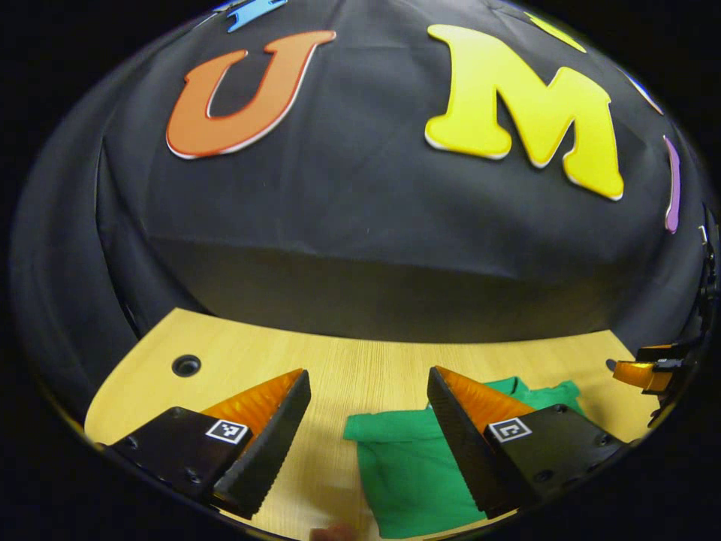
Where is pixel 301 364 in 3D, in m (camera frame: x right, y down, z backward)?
(-0.091, 0.160, -0.329)

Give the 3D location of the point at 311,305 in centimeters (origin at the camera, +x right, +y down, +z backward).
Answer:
(-7.0, 5.6, -33.1)

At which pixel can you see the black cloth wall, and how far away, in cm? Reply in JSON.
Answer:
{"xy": [376, 248], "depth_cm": 27.5}

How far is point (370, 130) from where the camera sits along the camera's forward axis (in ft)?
0.745

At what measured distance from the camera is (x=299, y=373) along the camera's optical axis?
0.133 metres

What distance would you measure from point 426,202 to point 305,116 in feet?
0.629

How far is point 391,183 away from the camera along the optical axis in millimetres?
246

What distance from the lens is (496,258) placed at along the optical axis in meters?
0.275

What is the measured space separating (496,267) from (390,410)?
0.856 feet

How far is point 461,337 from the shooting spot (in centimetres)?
35.7

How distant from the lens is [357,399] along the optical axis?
28.6 cm

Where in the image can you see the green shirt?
[406, 466]

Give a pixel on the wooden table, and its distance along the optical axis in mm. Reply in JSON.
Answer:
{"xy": [346, 368], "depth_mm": 329}

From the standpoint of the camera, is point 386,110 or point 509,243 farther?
point 509,243

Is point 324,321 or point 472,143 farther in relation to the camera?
point 324,321

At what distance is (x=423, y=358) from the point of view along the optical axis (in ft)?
1.139

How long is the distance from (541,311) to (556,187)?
0.238 metres

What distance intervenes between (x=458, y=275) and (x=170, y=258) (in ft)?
1.514

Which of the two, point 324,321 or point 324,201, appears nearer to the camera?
point 324,201

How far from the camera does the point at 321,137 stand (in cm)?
23.7
